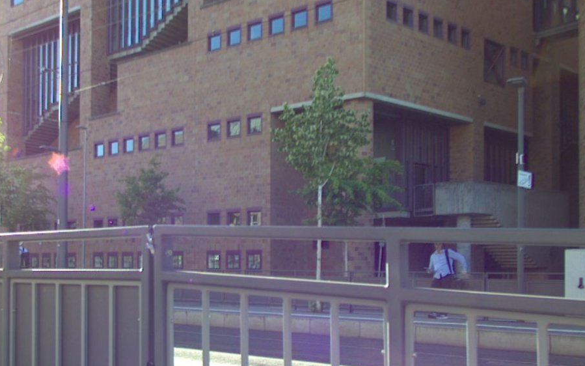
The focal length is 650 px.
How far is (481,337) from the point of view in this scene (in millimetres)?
11075

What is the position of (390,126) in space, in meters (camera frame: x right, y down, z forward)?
(5.01, -2.87, 37.17)

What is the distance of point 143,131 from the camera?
35346 millimetres

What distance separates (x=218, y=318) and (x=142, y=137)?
2343 cm

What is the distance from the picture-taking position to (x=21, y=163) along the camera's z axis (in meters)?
40.7

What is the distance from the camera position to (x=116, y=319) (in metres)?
14.9

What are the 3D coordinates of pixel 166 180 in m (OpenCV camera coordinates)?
(-6.63, -0.16, 34.12)

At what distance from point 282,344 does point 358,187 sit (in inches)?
589

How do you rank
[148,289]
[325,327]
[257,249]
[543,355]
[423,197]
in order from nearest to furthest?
[543,355], [325,327], [148,289], [257,249], [423,197]

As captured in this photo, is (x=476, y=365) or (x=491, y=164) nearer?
(x=476, y=365)

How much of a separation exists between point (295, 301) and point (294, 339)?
405 cm

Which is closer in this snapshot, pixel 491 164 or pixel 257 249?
pixel 257 249

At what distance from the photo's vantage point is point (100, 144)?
3694 cm

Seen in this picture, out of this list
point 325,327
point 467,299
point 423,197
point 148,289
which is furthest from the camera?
point 423,197

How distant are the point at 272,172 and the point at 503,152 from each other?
15360mm

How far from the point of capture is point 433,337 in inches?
449

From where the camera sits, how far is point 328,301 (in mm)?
15630

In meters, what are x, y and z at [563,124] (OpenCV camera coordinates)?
(16.73, -3.39, 46.38)

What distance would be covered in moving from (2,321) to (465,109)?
86.5 ft

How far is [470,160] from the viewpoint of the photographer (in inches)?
1391

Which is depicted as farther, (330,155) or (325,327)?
(330,155)

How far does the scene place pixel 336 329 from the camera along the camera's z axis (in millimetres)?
12228

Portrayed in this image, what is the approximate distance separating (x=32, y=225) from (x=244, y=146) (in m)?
29.9
